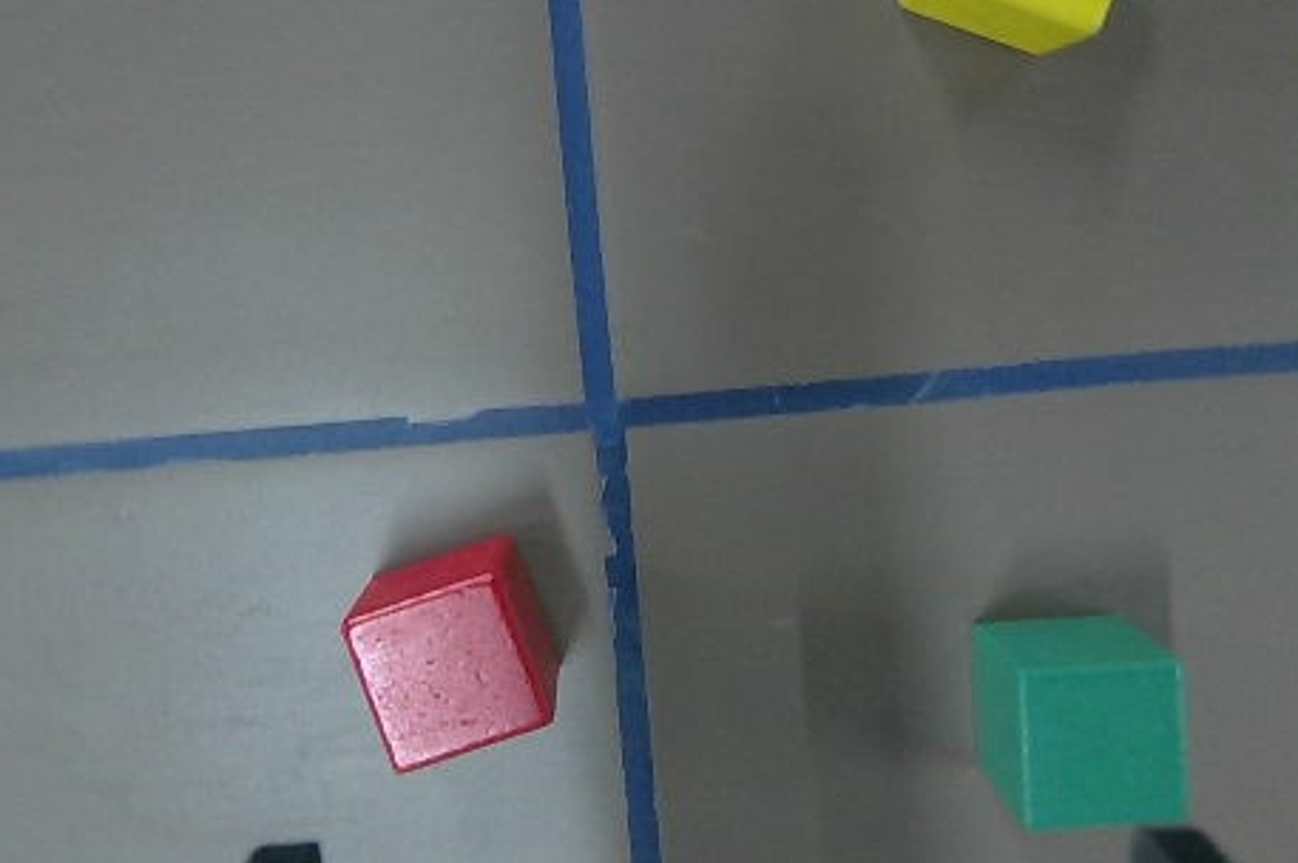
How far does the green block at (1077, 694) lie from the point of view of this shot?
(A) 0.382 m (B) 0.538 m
(A)
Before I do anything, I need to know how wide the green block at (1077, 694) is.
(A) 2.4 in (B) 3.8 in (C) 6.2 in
(A)
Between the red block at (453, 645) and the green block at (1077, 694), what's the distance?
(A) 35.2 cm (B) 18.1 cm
(B)
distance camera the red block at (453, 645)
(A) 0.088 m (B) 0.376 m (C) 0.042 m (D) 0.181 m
(B)
